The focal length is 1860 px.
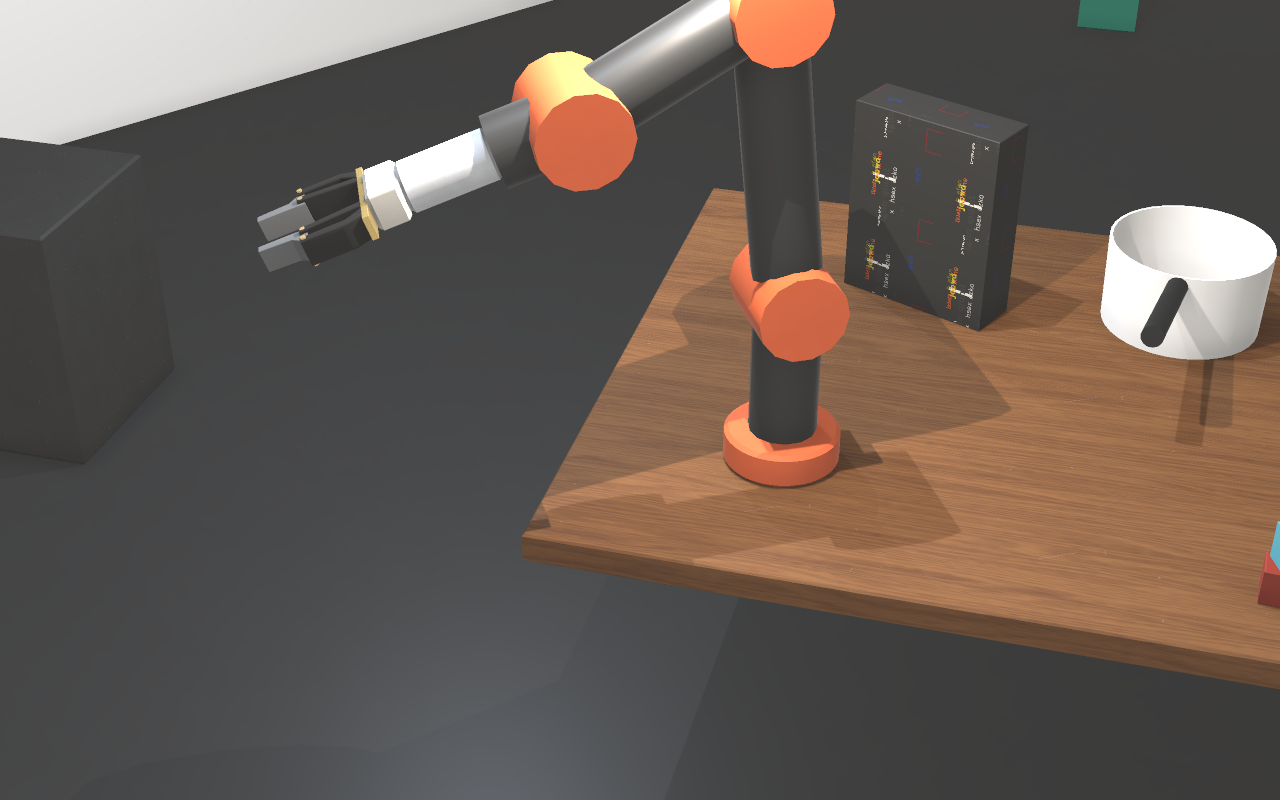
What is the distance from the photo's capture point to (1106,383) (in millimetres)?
1895

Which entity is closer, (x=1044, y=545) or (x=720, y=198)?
(x=1044, y=545)

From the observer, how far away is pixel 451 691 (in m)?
2.440

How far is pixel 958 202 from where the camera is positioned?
1927 millimetres

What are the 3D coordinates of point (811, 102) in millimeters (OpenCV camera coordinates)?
(145, -252, 1573)

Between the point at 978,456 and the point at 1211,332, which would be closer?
the point at 978,456

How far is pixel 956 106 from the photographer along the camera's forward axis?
76.39 inches

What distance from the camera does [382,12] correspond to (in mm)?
4268

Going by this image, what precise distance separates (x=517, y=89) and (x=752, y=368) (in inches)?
14.12

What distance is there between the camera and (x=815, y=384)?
1.721m

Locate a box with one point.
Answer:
[934,204]

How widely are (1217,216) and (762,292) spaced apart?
0.641m

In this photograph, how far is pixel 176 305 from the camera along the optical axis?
330.3 centimetres

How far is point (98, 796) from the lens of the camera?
2278 mm

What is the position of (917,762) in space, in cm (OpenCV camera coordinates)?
(34.7, 45.4, 232.8)

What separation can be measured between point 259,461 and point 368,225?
1470mm

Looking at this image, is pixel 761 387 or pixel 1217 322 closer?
pixel 761 387

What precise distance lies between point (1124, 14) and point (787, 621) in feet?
7.805
